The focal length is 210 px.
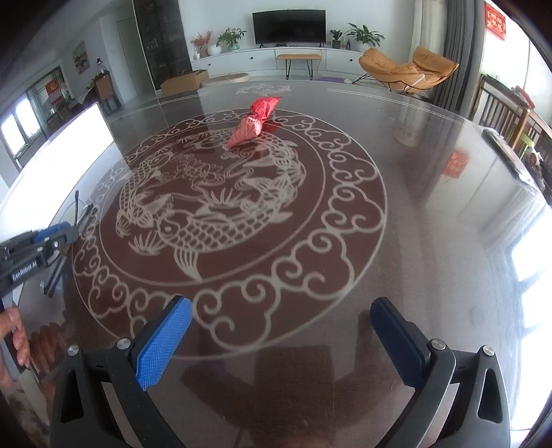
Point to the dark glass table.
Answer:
(431, 193)

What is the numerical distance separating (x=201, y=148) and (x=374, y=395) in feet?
0.931

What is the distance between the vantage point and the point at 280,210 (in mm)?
164

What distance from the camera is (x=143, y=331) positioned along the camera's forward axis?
0.237 ft

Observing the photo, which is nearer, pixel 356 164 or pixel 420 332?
pixel 420 332

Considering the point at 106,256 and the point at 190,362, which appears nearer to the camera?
the point at 190,362

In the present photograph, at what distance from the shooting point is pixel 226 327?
0.116 m

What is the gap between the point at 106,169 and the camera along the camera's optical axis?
0.245m

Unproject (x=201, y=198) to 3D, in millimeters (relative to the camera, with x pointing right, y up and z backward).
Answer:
(-69, 34, -178)

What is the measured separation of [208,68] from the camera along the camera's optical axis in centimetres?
211.2

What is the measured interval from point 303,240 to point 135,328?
0.138 m

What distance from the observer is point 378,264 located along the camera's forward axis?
13.3 centimetres

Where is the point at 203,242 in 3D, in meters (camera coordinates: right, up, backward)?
(-0.057, -0.004, -0.152)

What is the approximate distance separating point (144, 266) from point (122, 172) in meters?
0.179

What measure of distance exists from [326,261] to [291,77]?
2637mm

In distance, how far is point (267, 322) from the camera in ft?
0.386

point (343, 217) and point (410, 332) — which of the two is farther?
point (343, 217)

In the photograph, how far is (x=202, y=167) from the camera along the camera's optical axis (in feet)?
0.675
